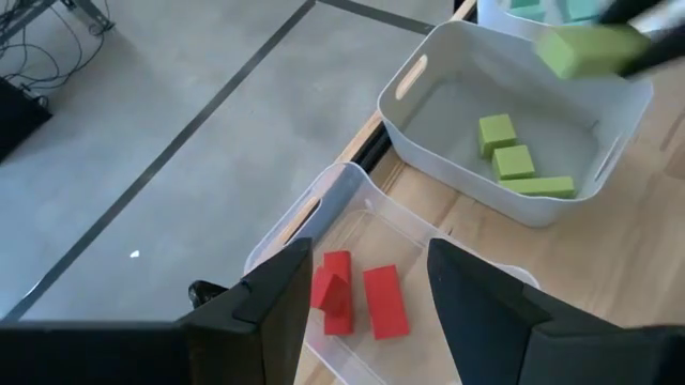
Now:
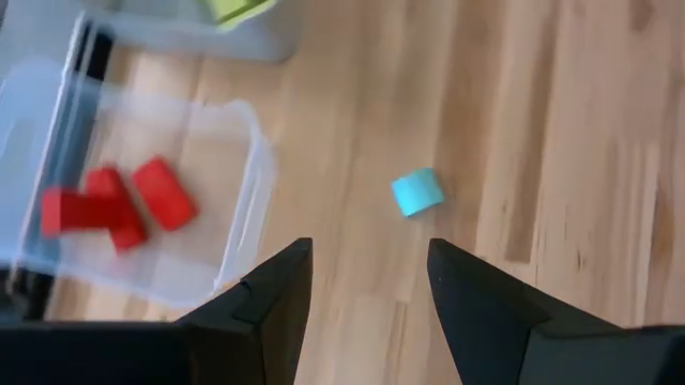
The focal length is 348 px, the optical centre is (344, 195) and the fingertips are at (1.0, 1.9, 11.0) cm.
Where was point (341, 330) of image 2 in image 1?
out of view
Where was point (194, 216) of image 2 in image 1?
[404, 334]
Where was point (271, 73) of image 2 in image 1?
[522, 233]
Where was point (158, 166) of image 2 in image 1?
[394, 276]
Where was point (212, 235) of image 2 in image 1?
[411, 360]
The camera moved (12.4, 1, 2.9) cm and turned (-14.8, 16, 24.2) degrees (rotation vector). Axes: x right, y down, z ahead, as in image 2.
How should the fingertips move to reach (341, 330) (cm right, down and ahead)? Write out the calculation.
Same point in image 1: out of view, so can't triangulate
Estimated depth ≈ 28.6 cm
Right of the camera = (x - centre x) · depth / focal length = (341 - 344) · 28.6 / 348 = -0.2 cm
Down from the camera = (y - centre y) · depth / focal length = (330 - 195) · 28.6 / 348 = 11.1 cm
From the fingertips = (right, down, depth) - fingertips = (-0.2, 11.1, 28.6) - (1.0, 1.9, 11.0) = (-1.2, 9.2, 17.6) cm
Between the fingers? no
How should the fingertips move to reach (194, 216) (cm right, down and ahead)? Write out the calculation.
Same point in image 1: (404, 334)
Lens distortion: small
Without the rotation = (404, 334) rotated by (14.8, -16, -24.2) degrees = (337, 224)
Parallax in x = 337 - 194 = 143 px
Pixels from centre = 337 - 344 = -7 px
Depth = (focal length · move right - pixels from centre · move ahead) / parallax = (348 · 12.4 - (-7) · 2.9) / 143 = (4315.2 - (-20.3)) / 143 = 4335.5 / 143 = 30.3 cm
Right of the camera = (x - centre x) · depth / focal length = (194 - 344) · 30.3 / 348 = -13.1 cm
Down from the camera = (y - centre y) · depth / focal length = (216 - 195) · 30.3 / 348 = 1.8 cm
From the fingertips = (right, down, depth) - fingertips = (-13.1, 1.8, 30.3) - (1.0, 1.9, 11.0) = (-14.1, -0.1, 19.3) cm
Between the fingers? no
